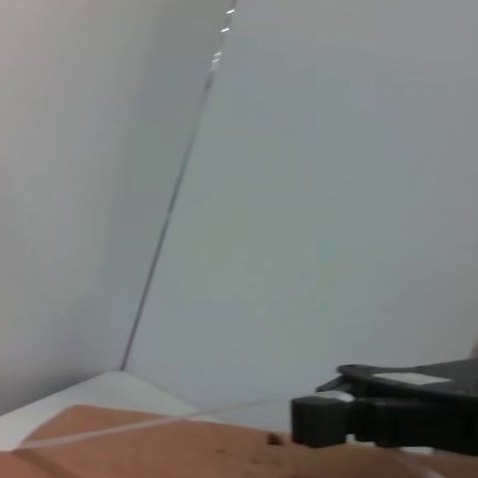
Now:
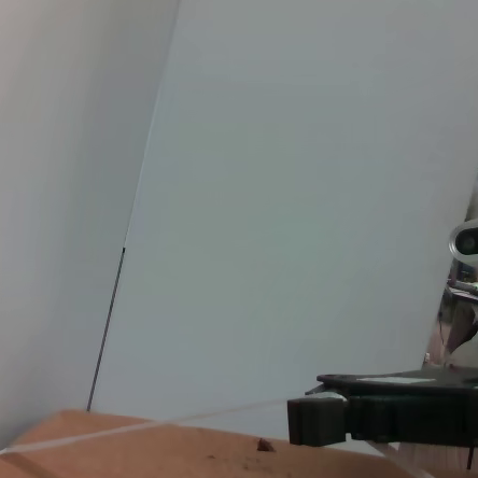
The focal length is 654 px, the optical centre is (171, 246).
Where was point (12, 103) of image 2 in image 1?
[67, 55]
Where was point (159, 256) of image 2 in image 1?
[203, 224]
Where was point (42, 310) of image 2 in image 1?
[82, 269]
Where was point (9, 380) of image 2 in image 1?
[45, 336]
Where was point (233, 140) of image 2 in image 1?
[289, 109]
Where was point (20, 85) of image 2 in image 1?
[77, 37]
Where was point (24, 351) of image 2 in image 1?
[61, 309]
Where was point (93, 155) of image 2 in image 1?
[144, 115]
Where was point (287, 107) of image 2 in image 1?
[350, 77]
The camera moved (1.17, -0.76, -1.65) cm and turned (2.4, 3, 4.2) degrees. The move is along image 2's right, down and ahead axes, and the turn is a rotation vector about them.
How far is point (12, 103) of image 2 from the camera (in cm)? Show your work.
Same point in image 1: (67, 55)
Lens distortion: small
With the camera's turn undone = (67, 55) rotated by (-2.4, -3, -4.2) degrees = (20, 92)
Shift in y = 92 - 103 = -11 px
Pixels from centre = 92 - 246 = -154 px
Depth = (focal length * move down - pixels from centre * move ahead) / shift = (654 * (-0.76) - (-154) * (-1.65)) / (-11) = (-497.04 - 254.1) / (-11) = -751.14 / (-11) = 68.3 cm
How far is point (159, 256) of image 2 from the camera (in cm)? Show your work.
Same point in image 1: (203, 224)
Lens distortion: small
With the camera's turn undone = (203, 224) rotated by (-2.4, -3, -4.2) degrees = (168, 250)
Shift in x = 168 - 159 = 9 px, too small to triangulate
Estimated depth ~ 89.3 cm
